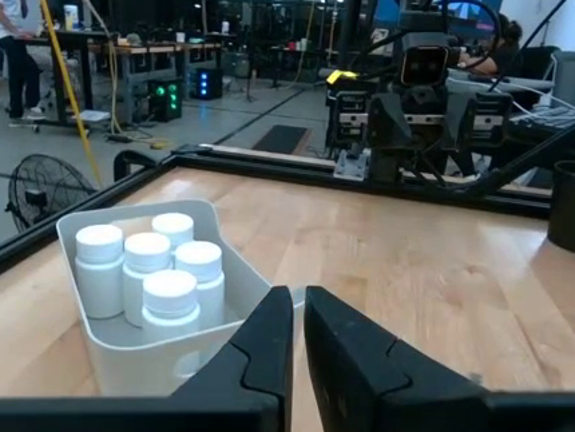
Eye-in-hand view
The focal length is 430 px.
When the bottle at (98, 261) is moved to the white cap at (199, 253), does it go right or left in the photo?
right
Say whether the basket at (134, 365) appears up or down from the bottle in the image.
down
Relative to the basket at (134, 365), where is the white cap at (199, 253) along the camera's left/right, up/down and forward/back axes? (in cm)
2.0 right; 5.1 up; 11.4 forward
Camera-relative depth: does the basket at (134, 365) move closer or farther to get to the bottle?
farther
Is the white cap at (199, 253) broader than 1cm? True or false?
true
